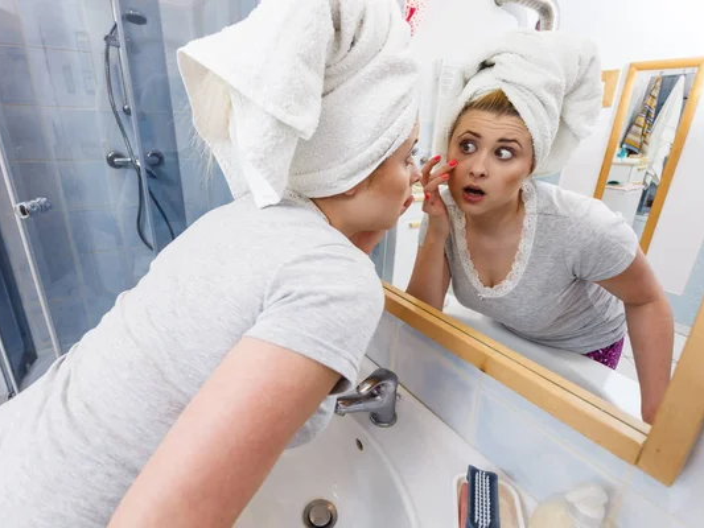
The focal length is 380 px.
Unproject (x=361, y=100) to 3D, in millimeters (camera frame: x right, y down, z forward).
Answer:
(11, -201, 469)

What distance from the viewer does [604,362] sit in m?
0.58

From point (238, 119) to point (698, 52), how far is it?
1.82 ft

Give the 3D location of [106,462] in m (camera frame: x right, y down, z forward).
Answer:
(-0.28, 0.22, 0.42)

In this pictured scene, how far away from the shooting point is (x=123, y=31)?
1.26 m

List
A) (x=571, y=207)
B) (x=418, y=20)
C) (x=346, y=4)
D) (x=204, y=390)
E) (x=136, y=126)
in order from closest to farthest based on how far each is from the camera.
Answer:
(x=204, y=390)
(x=346, y=4)
(x=571, y=207)
(x=418, y=20)
(x=136, y=126)

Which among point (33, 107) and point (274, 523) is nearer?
point (274, 523)

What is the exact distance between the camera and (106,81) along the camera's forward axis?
57.2 inches

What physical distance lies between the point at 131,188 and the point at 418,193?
139 centimetres

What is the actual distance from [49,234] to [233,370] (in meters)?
1.61

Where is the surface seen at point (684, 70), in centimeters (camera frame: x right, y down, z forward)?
(42, -24, 49)

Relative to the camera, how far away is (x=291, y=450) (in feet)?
2.61

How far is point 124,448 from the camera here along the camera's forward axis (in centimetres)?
42

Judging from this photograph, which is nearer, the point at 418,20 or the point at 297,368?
the point at 297,368

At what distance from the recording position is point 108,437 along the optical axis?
1.39ft

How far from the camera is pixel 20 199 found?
130 cm

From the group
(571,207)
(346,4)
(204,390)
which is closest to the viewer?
(204,390)

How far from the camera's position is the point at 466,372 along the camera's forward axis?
631mm

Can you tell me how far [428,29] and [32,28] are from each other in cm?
148

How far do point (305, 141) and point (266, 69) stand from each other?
11 centimetres

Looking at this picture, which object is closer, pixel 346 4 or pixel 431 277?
pixel 346 4

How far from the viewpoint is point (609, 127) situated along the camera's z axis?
60cm

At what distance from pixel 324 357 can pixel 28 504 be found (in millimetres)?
380
